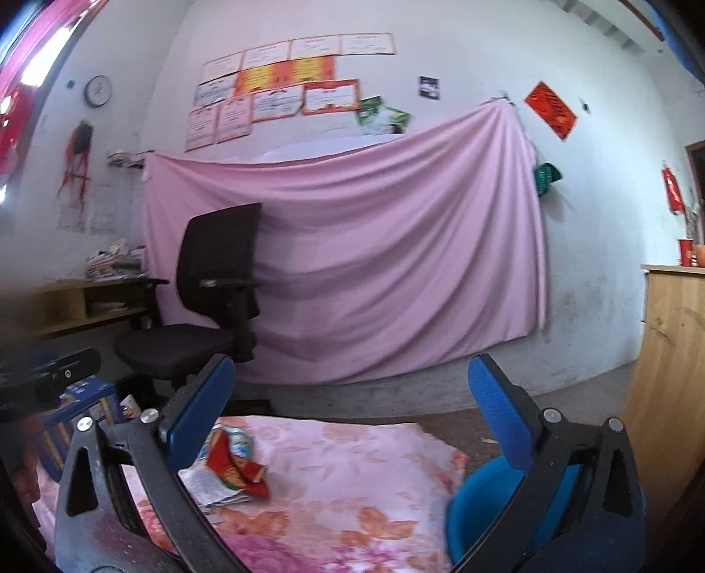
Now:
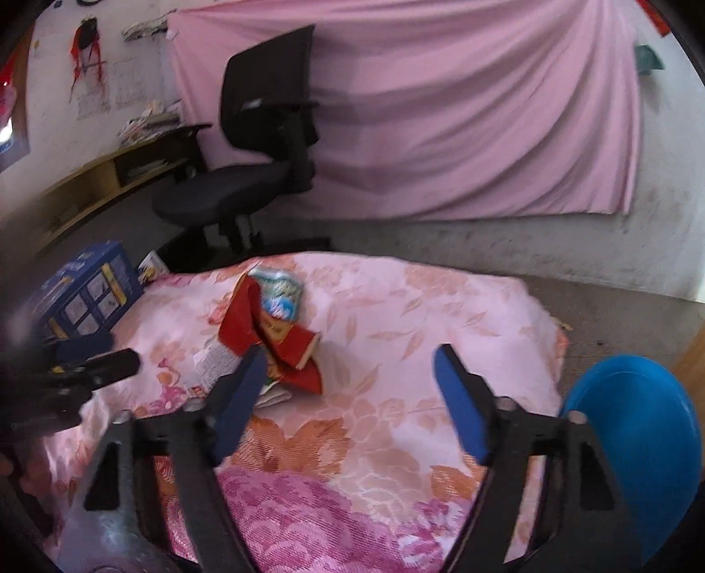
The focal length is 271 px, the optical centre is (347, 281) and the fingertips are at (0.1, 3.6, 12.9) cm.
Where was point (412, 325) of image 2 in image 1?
[327, 461]
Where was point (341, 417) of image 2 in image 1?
[283, 510]
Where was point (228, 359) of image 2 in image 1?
[210, 476]
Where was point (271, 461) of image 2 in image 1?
[242, 530]
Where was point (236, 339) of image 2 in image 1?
[218, 464]
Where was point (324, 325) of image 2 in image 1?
[268, 462]
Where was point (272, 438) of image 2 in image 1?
[242, 519]
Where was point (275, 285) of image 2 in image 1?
[234, 436]
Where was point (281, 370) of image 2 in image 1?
[244, 482]
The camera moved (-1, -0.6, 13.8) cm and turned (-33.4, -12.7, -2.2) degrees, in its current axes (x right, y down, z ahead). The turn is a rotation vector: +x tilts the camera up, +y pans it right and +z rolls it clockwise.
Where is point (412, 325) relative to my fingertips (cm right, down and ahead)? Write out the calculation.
Match in image 1: (327, 461)
Lens distortion: too large to triangulate
Depth by eye ~ 21.9 cm
Right of the camera ~ 5.3 cm
Down from the camera ~ 3.7 cm
From the fingertips = (right, down, depth) - fingertips = (5.3, 3.7, 21.9) - (0.1, 3.6, 12.9) = (5.2, 0.1, 9.0) cm
Between the fingers? no
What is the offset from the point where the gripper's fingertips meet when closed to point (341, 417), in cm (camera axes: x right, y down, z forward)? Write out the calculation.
Match in image 1: (283, 510)
Lens distortion: too large to triangulate
Depth by eye ~ 15.4 cm
Right of the camera ~ -0.4 cm
Down from the camera ~ 8.5 cm
From the fingertips = (right, down, depth) - fingertips = (-0.4, 8.5, 15.4) - (0.1, 3.6, 12.9) = (-0.5, 4.9, 2.5) cm
Between the fingers? no
